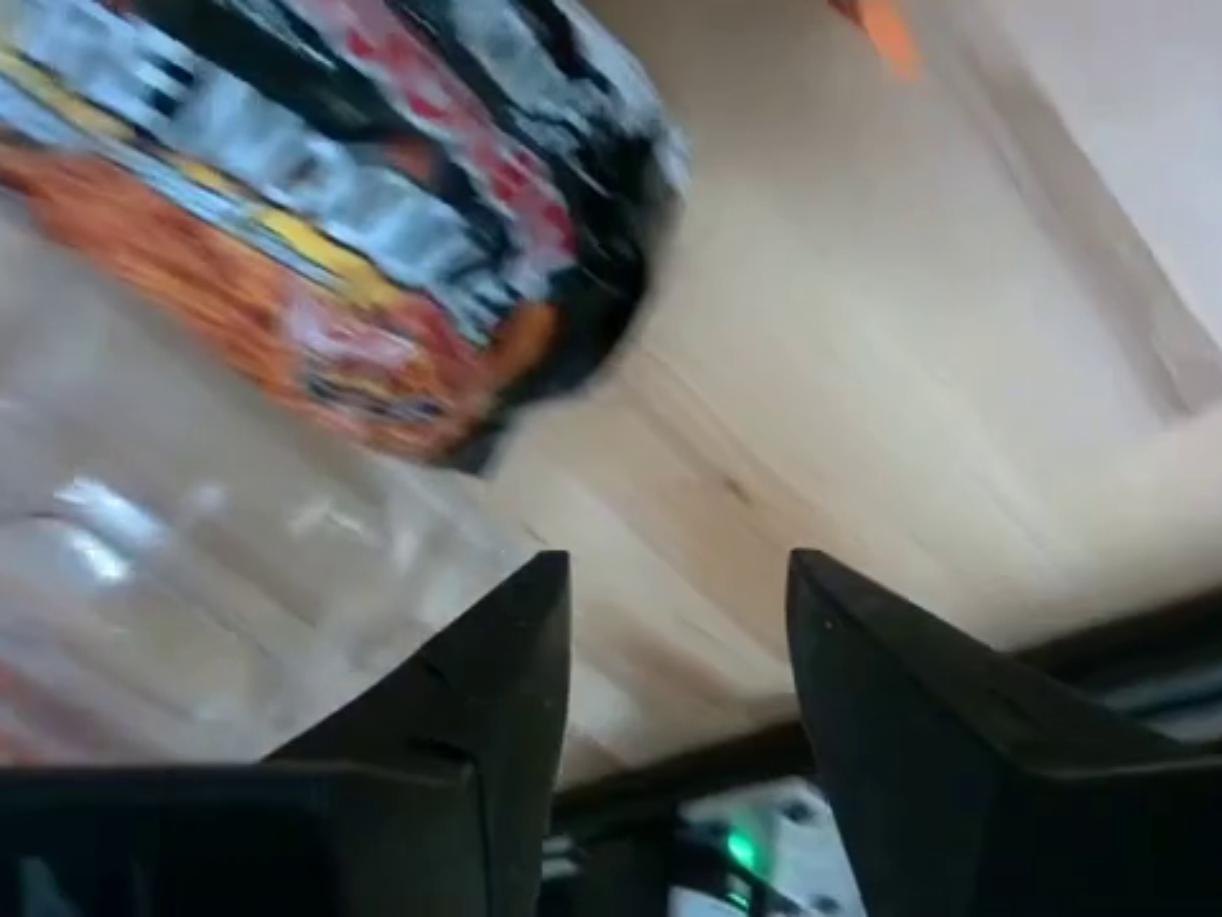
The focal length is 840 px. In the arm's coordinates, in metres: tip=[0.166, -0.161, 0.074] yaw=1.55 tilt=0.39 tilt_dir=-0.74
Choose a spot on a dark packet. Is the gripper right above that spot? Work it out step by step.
Dark packet: pixel (319, 207)
Going straight down, the gripper lands at: (774, 314)
Gap right in the picture ≈ -0.073 m
Gap up in the picture ≈ 0.030 m
Picture right, in the arm's axes = (cos(yaw), sin(yaw)) = (cos(1.55), sin(1.55)) = (0.021, 1.000)
Picture up, in the arm's axes = (-sin(yaw), cos(yaw)) = (-1.000, 0.021)
Move = gap right × picture right + gap up × picture up = -0.073 × (0.021, 1.000) + 0.030 × (-1.000, 0.021) = (-0.032, -0.072) m
New position = tip + move = (0.166, -0.161) + (-0.032, -0.072) = (0.134, -0.233) m
Length of the move = √((-0.032)² + (-0.072)²) = 0.079 m
Lined up (within 0.02 m)? 0.079 ≥ 0.02, so no
